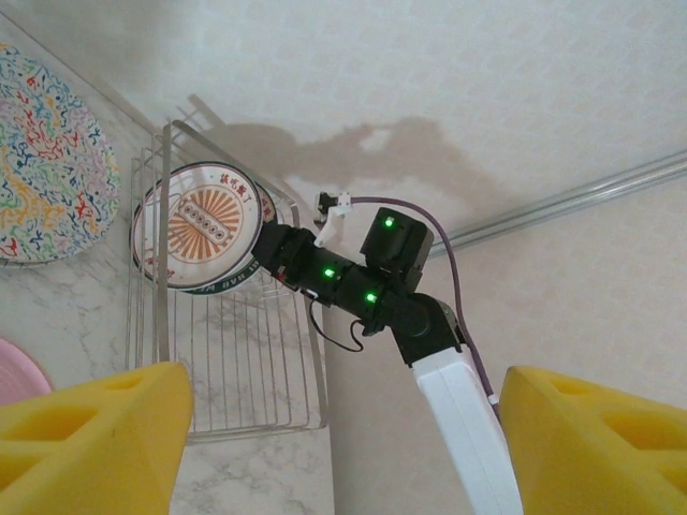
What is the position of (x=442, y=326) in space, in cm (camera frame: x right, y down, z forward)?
(10.3, 7.3, 43.1)

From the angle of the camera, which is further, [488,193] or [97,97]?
[488,193]

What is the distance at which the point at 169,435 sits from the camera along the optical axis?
8.5cm

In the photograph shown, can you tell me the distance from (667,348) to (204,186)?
30.88 inches

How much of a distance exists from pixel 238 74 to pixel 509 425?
23.64 inches

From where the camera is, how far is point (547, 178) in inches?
32.62

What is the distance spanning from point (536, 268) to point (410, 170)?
34.3 cm

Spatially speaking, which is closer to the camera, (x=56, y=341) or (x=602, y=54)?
(x=56, y=341)

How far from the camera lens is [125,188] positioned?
57.9 cm

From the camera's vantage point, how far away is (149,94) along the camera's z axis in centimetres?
60.2

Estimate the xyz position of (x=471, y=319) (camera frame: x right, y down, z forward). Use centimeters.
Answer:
(27.2, 13.4, 88.2)

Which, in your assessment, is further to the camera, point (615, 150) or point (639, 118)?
point (615, 150)

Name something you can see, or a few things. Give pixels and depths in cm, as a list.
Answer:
- speckled plate (44,173): 46.0 cm

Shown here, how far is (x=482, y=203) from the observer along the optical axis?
880 mm

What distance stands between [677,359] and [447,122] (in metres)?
0.545

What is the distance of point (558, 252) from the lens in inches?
33.71

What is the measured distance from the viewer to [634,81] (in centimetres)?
64.1

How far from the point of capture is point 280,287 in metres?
0.862
